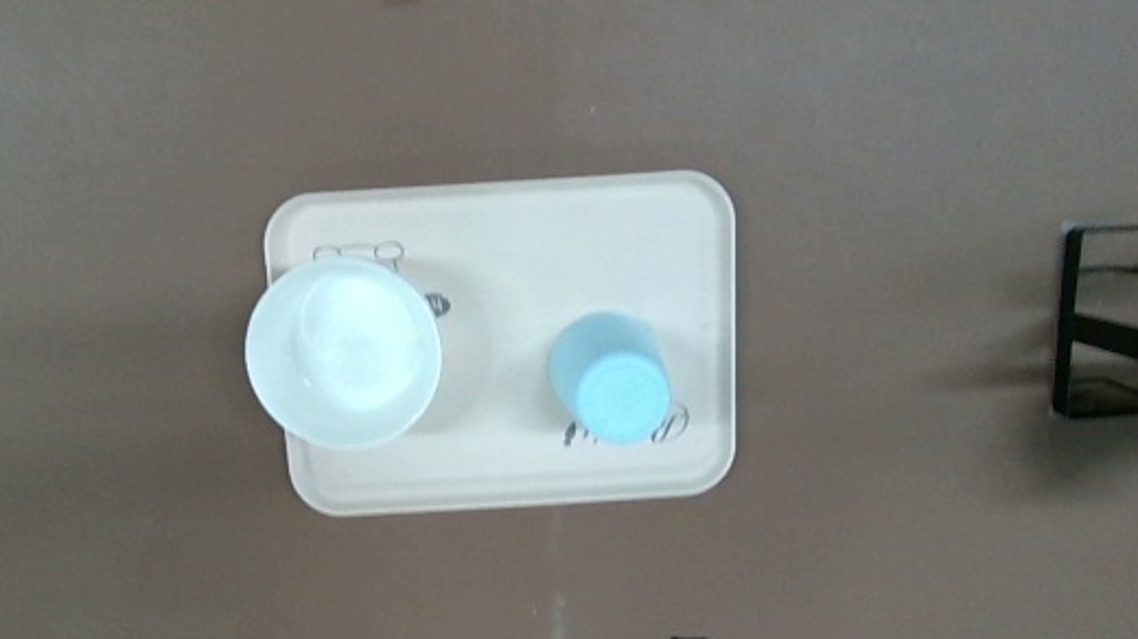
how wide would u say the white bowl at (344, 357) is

4.7 inches.

